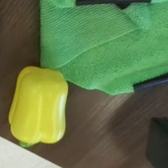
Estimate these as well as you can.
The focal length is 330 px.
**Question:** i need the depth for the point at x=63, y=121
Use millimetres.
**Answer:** ~266 mm.

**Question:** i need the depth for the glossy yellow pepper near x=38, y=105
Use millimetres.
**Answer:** ~251 mm.

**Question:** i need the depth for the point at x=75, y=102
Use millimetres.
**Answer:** ~298 mm.

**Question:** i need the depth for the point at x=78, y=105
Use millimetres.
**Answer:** ~300 mm.

